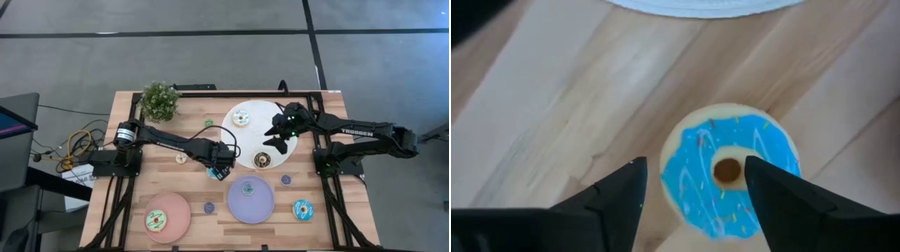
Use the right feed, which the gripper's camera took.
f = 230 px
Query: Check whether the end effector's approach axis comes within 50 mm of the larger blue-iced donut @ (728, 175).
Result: Yes.
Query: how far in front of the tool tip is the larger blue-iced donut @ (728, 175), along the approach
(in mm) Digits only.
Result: 16
